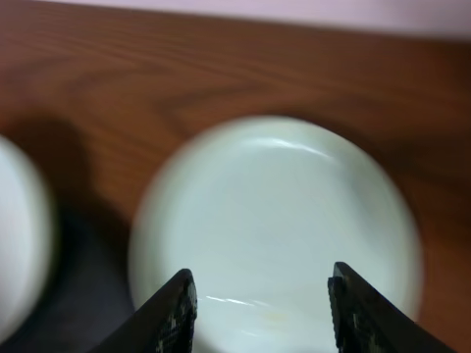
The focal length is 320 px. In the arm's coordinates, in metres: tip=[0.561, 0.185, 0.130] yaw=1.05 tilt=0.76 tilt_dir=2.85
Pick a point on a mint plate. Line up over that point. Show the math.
Mint plate: at (277, 207)
Going straight down, the gripper lands at: (296, 283)
Error right in the picture ≈ -0.012 m
Error up in the picture ≈ 0.054 m
Picture right, in the arm's axes = (cos(yaw), sin(yaw)) = (cos(1.05), sin(1.05)) = (0.498, 0.867)
Picture up, in the arm's axes = (-sin(yaw), cos(yaw)) = (-0.867, 0.498)
Move = error right × picture right + error up × picture up = -0.012 × (0.498, 0.867) + 0.054 × (-0.867, 0.498) = (-0.053, 0.016) m
Target = tip + move = (0.561, 0.185) + (-0.053, 0.016) = (0.508, 0.201) m
Distance to move = √((-0.053)² + 0.016²) = 0.055 m
Lined up to begin with (within 0.02 m)? 0.055 ≥ 0.02, so no
